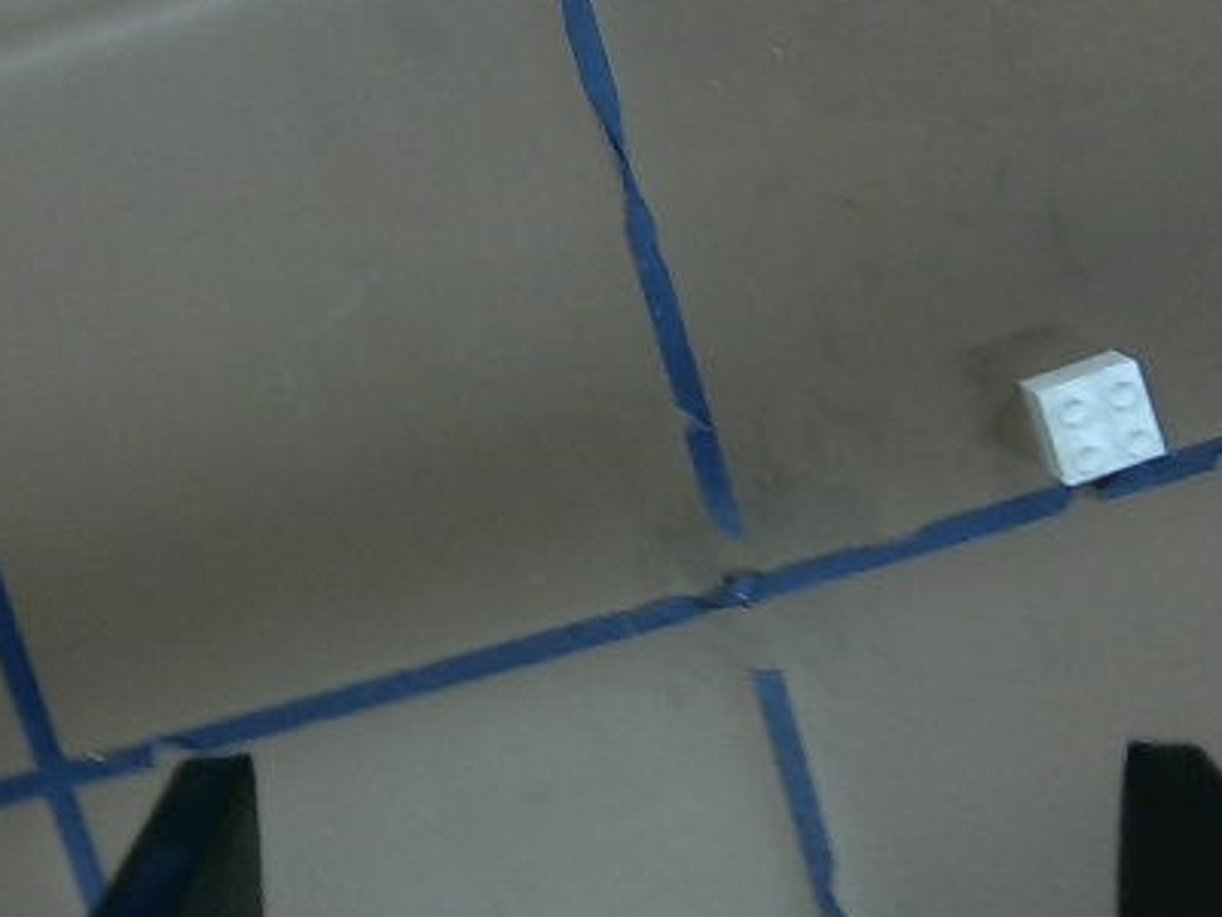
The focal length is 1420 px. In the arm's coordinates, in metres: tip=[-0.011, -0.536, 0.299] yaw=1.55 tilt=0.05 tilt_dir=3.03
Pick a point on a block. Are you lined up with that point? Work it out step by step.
Block: pixel (1092, 408)
Going straight down, the gripper lands at: (614, 391)
Error right in the image ~ 0.147 m
Error up in the image ~ -0.005 m
Image right, in the arm's axes = (cos(yaw), sin(yaw)) = (cos(1.55), sin(1.55)) = (0.021, 1.000)
Image up, in the arm's axes = (-sin(yaw), cos(yaw)) = (-1.000, 0.021)
Move = error right * image right + error up * image up = 0.147 * (0.021, 1.000) + (-0.005) * (-1.000, 0.021) = (0.008, 0.147) m
New position = tip + move = (-0.011, -0.536) + (0.008, 0.147) = (-0.003, -0.389) m
Length of the move = sqrt(0.008**2 + 0.147**2) = 0.147 m
Lined up (within 0.02 m)? 0.147 >= 0.02, so no
